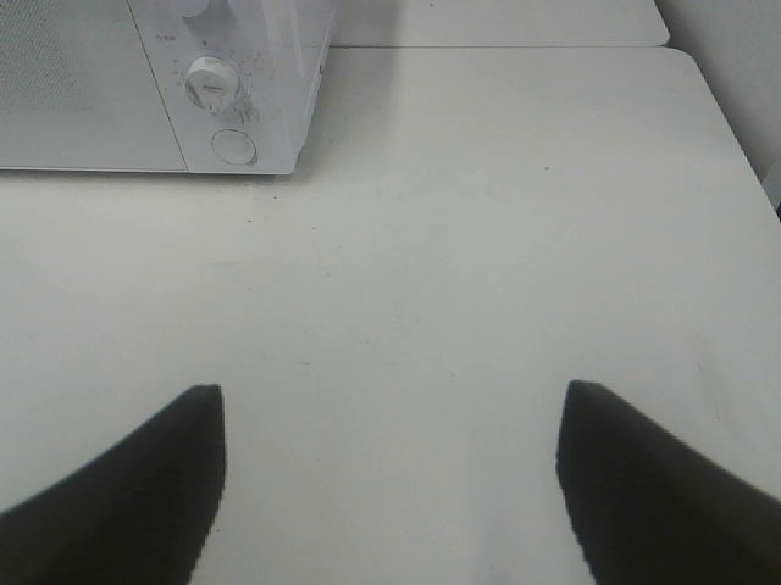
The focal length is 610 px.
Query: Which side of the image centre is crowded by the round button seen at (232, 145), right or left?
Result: Left
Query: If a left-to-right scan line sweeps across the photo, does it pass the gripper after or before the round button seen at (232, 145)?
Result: After
